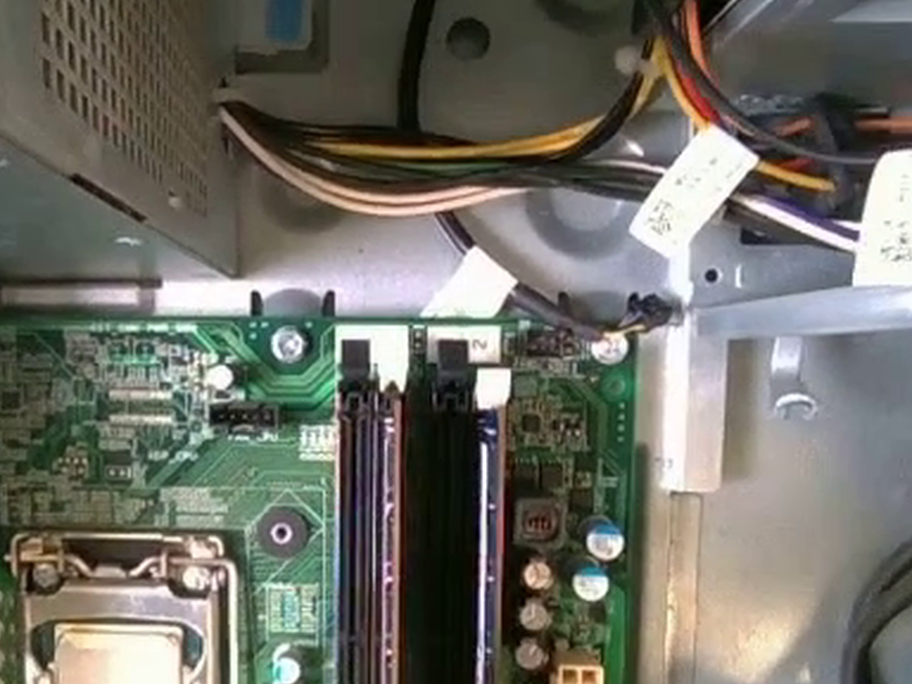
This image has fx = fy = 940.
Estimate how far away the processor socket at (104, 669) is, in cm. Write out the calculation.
True size ≈ 4.8 cm
Edges: (26, 674), (230, 662)
Apparent size = √((230 - 26)² + (674 - 662)²) = 204 px
Depth = focal length × true size / apparent size = 940 × 4.8 / 204 = 22.1 cm
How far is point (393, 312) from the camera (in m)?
0.221
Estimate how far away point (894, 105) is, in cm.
20.3
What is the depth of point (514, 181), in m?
0.207
